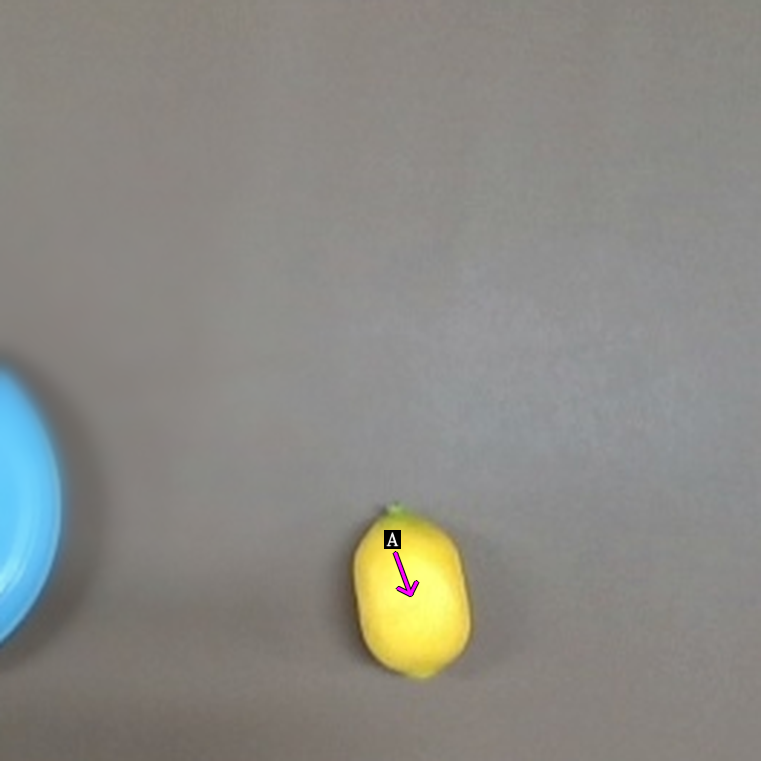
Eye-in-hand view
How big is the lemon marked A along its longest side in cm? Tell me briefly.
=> The physical length of the lemon marked A comes to roughly 9.3cm.
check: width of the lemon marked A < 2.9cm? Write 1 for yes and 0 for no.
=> 0
